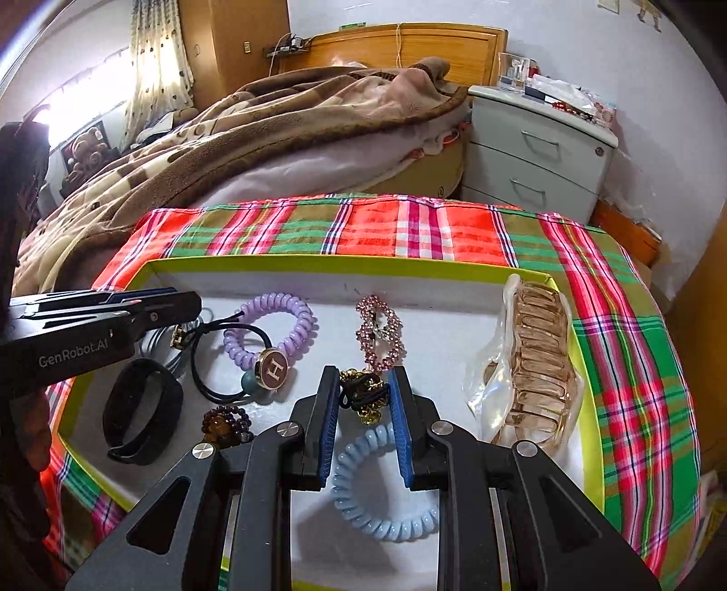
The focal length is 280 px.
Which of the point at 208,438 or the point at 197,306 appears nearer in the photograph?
the point at 208,438

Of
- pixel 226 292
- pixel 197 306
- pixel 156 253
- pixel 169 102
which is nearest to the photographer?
pixel 197 306

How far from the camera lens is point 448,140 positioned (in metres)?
0.639

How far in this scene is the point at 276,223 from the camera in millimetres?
225

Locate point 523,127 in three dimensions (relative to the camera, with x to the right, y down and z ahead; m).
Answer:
(0.395, -0.434, 0.497)

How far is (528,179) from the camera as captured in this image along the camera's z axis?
0.577 meters

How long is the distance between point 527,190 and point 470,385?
2.279 feet

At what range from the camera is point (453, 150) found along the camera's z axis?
655mm

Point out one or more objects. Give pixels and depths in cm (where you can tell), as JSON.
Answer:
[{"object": "black-and-gold hair tie", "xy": [363, 390]}, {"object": "green-rimmed white tray", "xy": [586, 409], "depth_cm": 8.6}]

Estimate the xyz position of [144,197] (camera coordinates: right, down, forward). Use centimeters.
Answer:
(-35.4, -17.6, 32.8)

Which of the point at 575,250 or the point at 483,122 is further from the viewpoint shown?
the point at 483,122

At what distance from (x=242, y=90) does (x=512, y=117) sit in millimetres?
1117

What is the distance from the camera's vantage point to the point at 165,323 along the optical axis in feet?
0.412

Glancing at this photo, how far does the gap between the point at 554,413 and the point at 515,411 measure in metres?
0.016

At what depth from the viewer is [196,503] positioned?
43mm

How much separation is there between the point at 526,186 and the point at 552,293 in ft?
2.183

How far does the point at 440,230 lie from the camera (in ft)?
0.667

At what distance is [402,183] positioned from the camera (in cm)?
59.5
